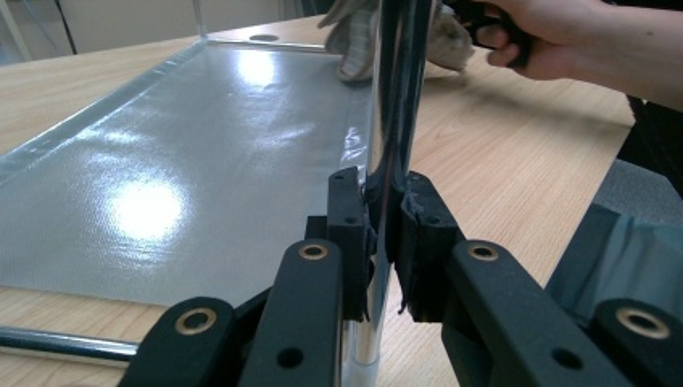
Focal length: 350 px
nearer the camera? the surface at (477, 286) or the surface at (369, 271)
surface at (477, 286)
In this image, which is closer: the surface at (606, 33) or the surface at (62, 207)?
surface at (62, 207)
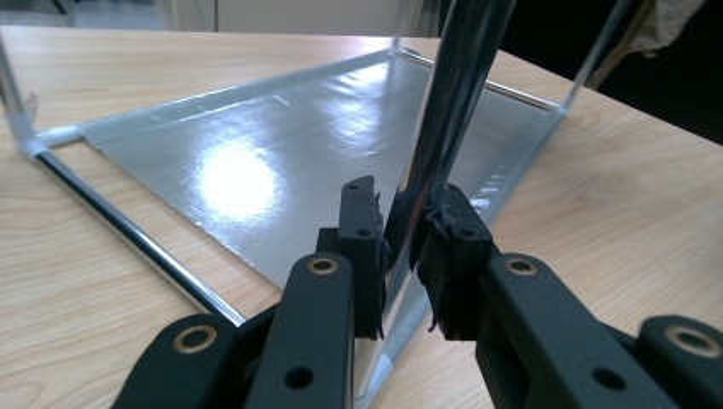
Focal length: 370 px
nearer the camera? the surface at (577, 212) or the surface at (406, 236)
surface at (406, 236)
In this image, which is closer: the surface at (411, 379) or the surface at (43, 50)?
surface at (411, 379)
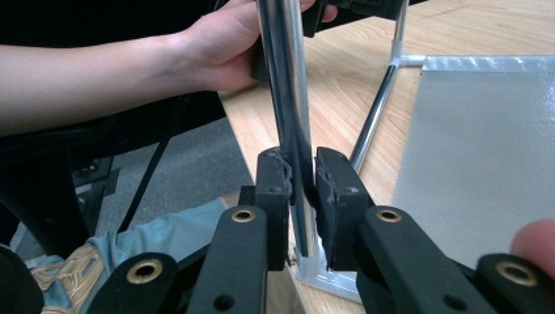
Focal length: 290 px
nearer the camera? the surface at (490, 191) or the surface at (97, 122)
surface at (490, 191)
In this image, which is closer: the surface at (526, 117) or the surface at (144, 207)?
surface at (526, 117)
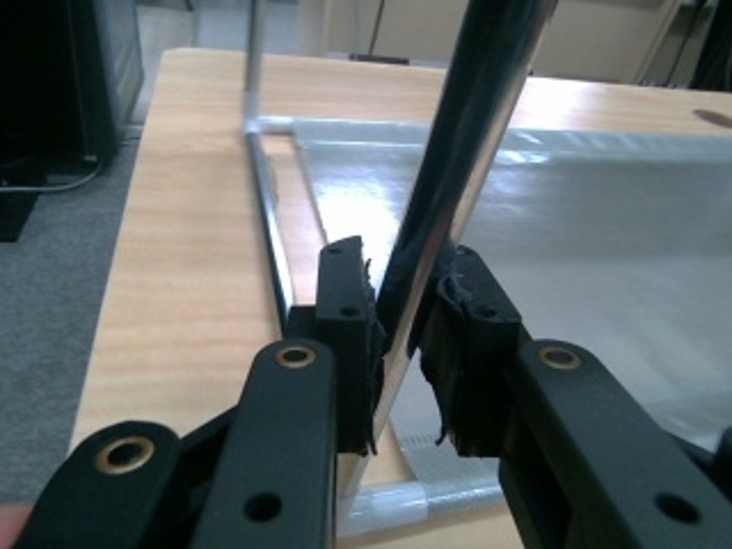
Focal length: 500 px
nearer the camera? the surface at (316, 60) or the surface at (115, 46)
surface at (316, 60)
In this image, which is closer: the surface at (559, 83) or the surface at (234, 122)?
surface at (234, 122)
